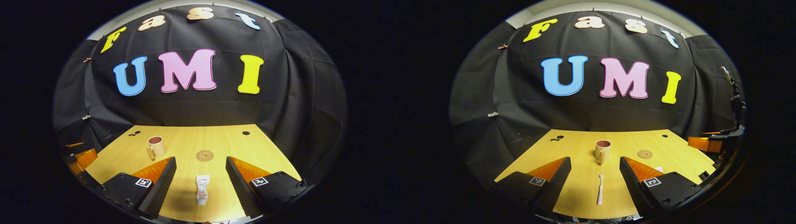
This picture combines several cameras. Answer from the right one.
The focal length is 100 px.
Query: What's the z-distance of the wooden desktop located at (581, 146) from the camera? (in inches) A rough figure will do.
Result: It's about 22 inches away.
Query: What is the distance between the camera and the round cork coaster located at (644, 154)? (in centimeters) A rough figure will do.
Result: Estimated at 47 centimeters.
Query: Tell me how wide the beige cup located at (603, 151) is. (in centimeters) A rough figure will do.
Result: Close to 7 centimeters.
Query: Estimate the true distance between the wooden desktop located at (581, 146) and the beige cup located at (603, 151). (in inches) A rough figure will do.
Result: About 9 inches apart.
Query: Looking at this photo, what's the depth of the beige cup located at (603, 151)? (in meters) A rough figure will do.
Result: I'd say 0.39 meters.
